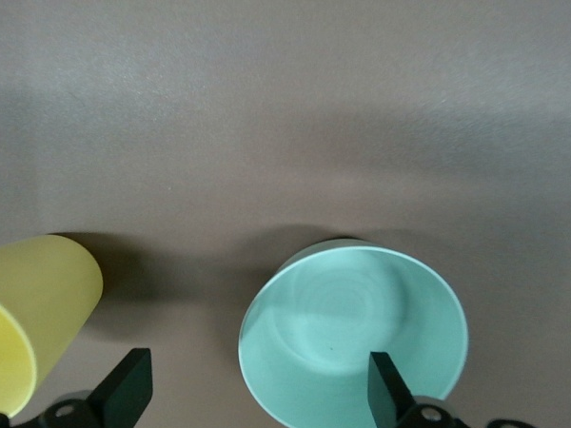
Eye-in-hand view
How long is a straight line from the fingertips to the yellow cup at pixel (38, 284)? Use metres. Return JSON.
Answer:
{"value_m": 0.114}
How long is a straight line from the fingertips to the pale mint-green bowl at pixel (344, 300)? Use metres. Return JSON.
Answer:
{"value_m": 0.086}
